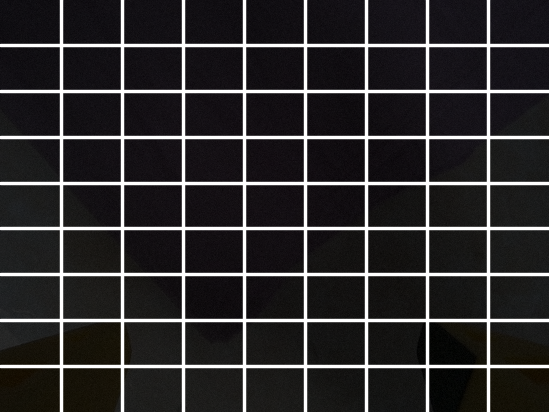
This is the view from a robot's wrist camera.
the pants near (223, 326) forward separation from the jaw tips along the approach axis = 6.4 cm
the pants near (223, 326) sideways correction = 2.7 cm left
